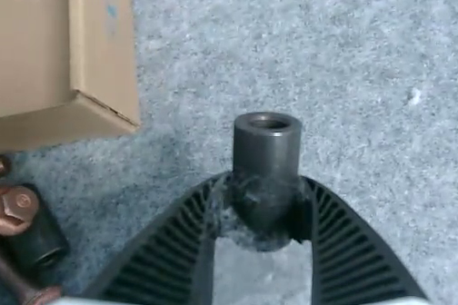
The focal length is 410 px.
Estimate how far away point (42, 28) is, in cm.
20.5
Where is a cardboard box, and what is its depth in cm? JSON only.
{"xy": [60, 66], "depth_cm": 19.9}
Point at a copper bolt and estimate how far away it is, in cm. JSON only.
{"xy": [12, 206], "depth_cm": 15.4}
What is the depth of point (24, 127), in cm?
15.7
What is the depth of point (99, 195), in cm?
18.3
